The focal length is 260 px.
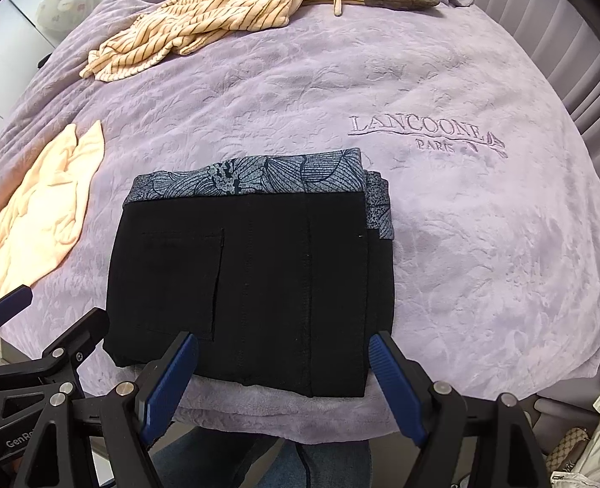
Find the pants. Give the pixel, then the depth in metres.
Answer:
(246, 282), 0.210 metres

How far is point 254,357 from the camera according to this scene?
7.78 inches

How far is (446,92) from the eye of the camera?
31.7 cm

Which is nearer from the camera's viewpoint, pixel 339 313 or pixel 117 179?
pixel 339 313

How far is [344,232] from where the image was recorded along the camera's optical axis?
20.0 centimetres

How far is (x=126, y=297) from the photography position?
22.6cm

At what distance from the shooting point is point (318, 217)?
8.06 inches

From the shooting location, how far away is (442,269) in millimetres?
234

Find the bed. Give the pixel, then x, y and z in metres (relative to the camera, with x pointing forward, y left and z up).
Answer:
(479, 253), at (0.231, -0.192, -0.005)

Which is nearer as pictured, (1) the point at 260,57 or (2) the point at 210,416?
(2) the point at 210,416

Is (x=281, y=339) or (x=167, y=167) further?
(x=167, y=167)

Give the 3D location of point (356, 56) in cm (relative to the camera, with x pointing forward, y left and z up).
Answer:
(34.4, -9.8, 31.3)

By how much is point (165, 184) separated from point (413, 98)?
353 mm

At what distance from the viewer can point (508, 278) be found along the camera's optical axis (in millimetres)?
222

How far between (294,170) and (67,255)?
0.400m

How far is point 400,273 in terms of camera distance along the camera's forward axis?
0.241 metres

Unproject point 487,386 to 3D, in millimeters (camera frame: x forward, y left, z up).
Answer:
(196, -206, -146)

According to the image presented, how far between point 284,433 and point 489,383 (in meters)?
0.234

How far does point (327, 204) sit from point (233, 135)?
21.1 cm
